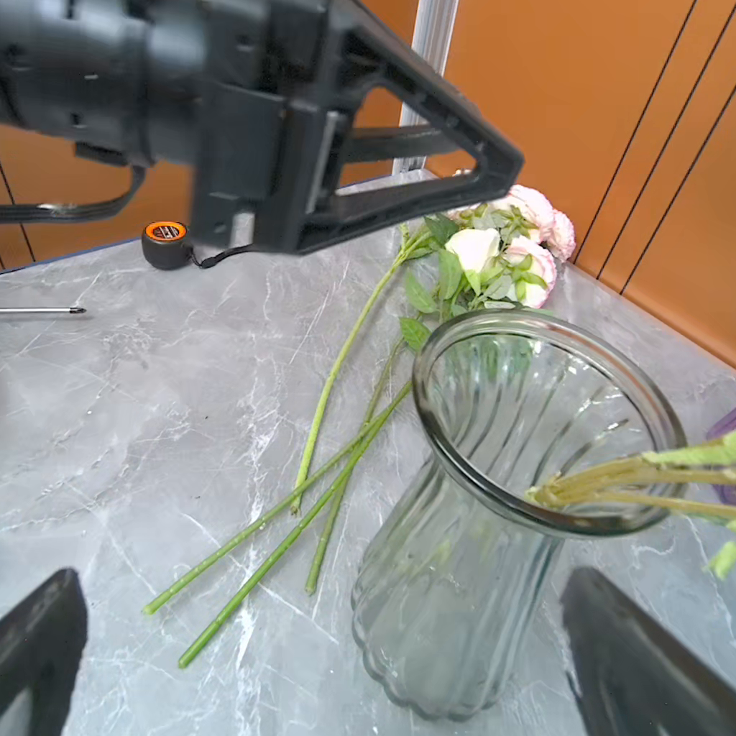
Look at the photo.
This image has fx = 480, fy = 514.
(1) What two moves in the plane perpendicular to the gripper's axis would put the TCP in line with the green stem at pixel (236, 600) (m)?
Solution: left 0.054 m and down 0.211 m
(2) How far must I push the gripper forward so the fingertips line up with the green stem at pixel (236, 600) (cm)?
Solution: about 14.3 cm
